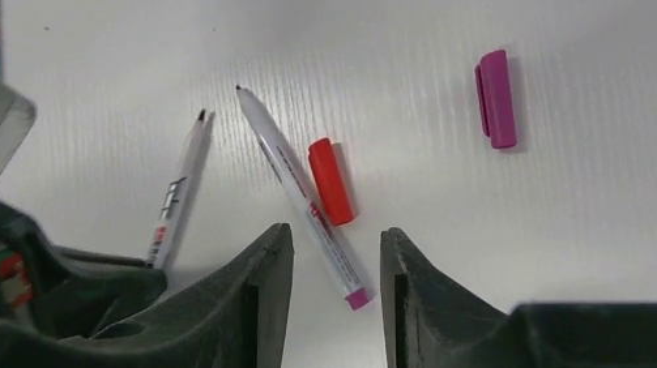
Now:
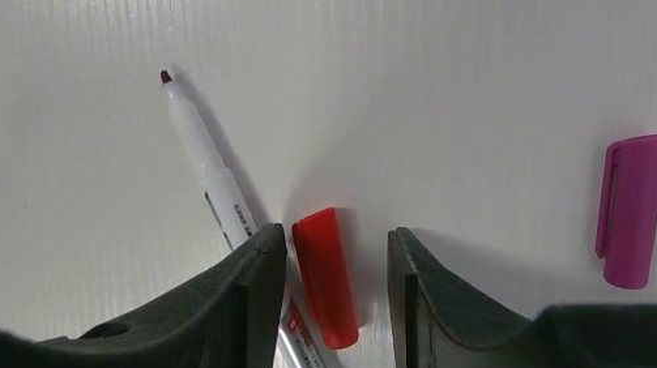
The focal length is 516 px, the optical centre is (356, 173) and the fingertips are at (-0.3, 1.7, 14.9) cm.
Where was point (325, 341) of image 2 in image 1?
[333, 220]
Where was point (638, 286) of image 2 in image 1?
[511, 145]
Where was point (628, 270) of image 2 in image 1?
[501, 136]
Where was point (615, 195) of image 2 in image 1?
[483, 93]
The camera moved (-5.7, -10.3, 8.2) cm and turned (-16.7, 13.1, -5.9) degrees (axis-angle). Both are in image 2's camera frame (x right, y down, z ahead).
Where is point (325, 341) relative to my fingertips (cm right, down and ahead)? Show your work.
In image 1: (333, 220)
Lens distortion: small
Without the rotation = (333, 220) rotated by (16.7, -13.1, 5.9) degrees = (212, 57)
Parallax in y = 57 − 341 = -284 px
Pixels from centre = 57 − 173 = -116 px
Depth = (focal length × move down − pixels from centre × move ahead) / parallax = (516 × (-10.3) − (-116) × 8.2) / (-284) = (-5314.8 − (-951.2)) / (-284) = -4363.6 / (-284) = 15.4 cm
Right of the camera = (x − centre x) × depth / focal length = (325 − 356) × 15.4 / 516 = -0.9 cm
Down from the camera = (y − centre y) × depth / focal length = (341 − 173) × 15.4 / 516 = 5.0 cm
Offset = (right, down, depth) − fingertips = (-0.9, 5.0, 15.4) − (-0.3, 1.7, 14.9) = (-0.6, 3.3, 0.5) cm
Between the fingers? no
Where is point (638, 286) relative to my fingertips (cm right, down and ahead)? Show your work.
In image 1: (511, 145)
Lens distortion: small
Without the rotation = (511, 145) rotated by (16.7, -13.1, 5.9) degrees = (403, 2)
Parallax in y = 2 − 286 = -284 px
Pixels from centre = 2 − 173 = -171 px
Depth = (focal length × move down − pixels from centre × move ahead) / parallax = (516 × (-10.3) − (-171) × 8.2) / (-284) = (-5314.8 − (-1402.2)) / (-284) = -3912.6 / (-284) = 13.8 cm
Right of the camera = (x − centre x) × depth / focal length = (638 − 356) × 13.8 / 516 = 7.5 cm
Down from the camera = (y − centre y) × depth / focal length = (286 − 173) × 13.8 / 516 = 3.0 cm
Offset = (right, down, depth) − fingertips = (7.5, 3.0, 13.8) − (-0.3, 1.7, 14.9) = (7.8, 1.3, -1.1) cm
Between the fingers? no
